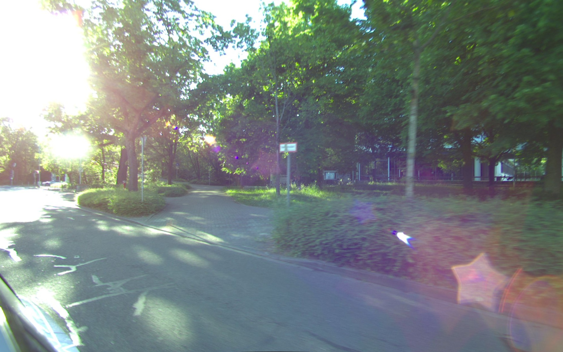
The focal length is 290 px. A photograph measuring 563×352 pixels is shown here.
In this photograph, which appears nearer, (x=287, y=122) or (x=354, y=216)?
(x=354, y=216)

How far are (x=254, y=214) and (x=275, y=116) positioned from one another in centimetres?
1060

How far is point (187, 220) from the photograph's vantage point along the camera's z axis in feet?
33.5

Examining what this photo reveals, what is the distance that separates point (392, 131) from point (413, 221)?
51.9 ft

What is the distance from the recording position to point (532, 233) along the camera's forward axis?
3679mm

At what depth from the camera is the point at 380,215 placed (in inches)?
196

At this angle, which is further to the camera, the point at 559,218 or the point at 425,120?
the point at 425,120

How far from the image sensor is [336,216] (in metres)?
5.62

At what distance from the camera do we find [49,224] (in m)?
9.50

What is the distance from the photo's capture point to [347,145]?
65.1 ft

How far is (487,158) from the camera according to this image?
814 inches

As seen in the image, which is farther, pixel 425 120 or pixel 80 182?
pixel 80 182

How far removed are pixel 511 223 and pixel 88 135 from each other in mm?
36908

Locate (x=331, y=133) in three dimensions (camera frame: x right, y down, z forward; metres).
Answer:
(4.34, -3.24, 23.28)

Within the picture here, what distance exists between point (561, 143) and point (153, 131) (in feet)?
82.3

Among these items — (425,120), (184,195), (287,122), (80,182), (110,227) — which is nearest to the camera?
(110,227)

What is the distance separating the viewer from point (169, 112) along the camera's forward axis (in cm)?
1836

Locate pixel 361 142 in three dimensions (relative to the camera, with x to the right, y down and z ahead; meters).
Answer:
(7.51, -2.79, 25.95)

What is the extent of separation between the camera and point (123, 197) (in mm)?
12556

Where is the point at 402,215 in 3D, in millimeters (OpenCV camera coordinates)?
(2186, 688, 5113)

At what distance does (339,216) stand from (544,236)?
2882 millimetres

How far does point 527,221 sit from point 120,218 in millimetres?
12042

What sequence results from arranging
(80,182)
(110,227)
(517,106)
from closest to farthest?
(517,106) < (110,227) < (80,182)
